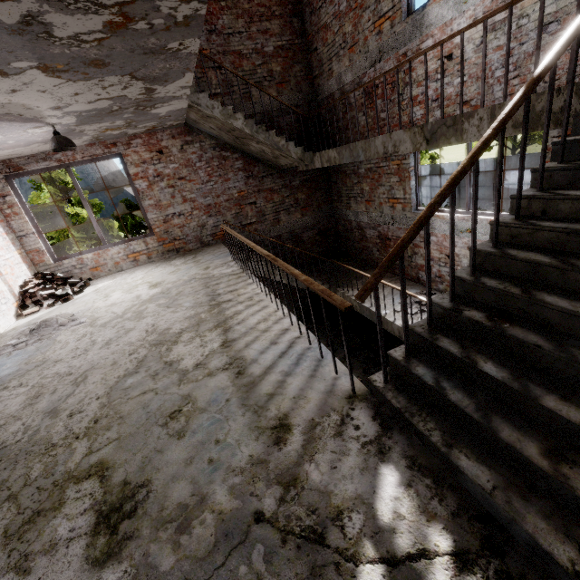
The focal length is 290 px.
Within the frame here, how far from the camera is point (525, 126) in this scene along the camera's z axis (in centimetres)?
183

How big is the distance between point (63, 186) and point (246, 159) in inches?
834

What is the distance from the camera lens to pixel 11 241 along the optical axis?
688 centimetres

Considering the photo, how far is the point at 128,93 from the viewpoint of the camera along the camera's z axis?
4453mm

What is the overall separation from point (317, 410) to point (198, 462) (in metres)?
0.91

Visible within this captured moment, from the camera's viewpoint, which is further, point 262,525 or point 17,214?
point 17,214

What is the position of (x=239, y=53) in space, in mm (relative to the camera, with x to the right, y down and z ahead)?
(-1331, -6249, 7676)

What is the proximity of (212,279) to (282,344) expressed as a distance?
10.1 feet

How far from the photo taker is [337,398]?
2.25 metres

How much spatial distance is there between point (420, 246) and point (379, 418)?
570 cm

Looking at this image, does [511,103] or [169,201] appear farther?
[169,201]

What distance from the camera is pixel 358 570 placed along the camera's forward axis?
131 cm

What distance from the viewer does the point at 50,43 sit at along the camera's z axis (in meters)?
2.71

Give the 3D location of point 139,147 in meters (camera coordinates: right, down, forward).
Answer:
(-3.90, -3.69, 7.49)

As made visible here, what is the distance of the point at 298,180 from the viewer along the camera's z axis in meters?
9.26

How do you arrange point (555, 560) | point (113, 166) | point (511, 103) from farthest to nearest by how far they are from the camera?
1. point (113, 166)
2. point (511, 103)
3. point (555, 560)

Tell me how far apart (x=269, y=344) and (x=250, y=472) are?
1.41 metres

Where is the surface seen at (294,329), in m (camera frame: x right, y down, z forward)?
(0.06, 0.45, 3.32)

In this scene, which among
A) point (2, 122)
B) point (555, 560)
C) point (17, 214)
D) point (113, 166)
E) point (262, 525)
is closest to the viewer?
point (555, 560)

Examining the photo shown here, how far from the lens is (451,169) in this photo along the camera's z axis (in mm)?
23266

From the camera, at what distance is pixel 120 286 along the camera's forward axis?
670 centimetres

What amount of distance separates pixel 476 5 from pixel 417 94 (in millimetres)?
1431
